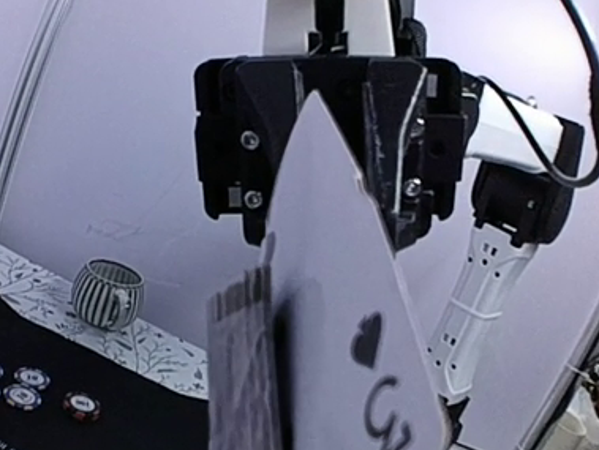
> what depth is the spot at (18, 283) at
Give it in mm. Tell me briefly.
In this image, the depth of the spot at (18, 283) is roughly 713 millimeters.
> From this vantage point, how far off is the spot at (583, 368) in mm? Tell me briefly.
The estimated depth of the spot at (583, 368) from the camera is 764 millimeters.
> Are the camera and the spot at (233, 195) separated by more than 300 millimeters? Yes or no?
No.
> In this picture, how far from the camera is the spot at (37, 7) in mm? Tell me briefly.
In this image, the depth of the spot at (37, 7) is roughly 795 millimeters.
